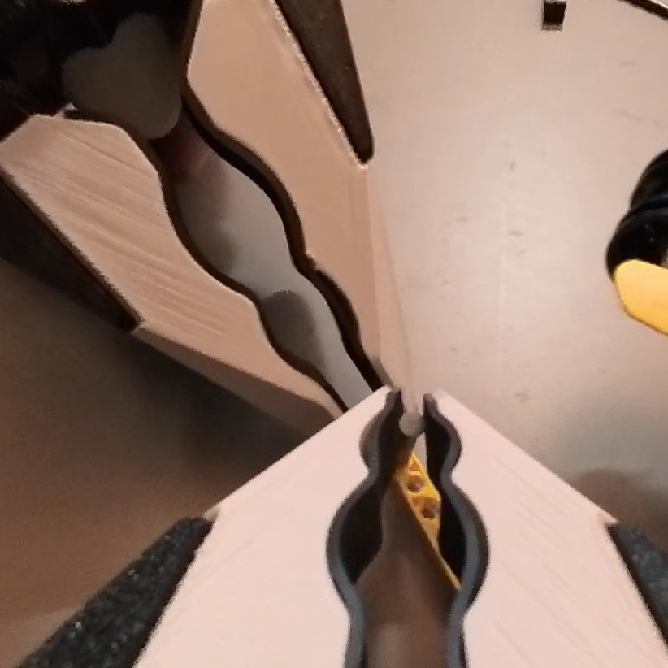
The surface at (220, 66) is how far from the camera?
15 centimetres
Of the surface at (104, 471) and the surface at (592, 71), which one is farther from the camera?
the surface at (592, 71)
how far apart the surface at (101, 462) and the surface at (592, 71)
22 centimetres
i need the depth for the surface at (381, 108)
26 centimetres
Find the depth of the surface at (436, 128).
25 centimetres
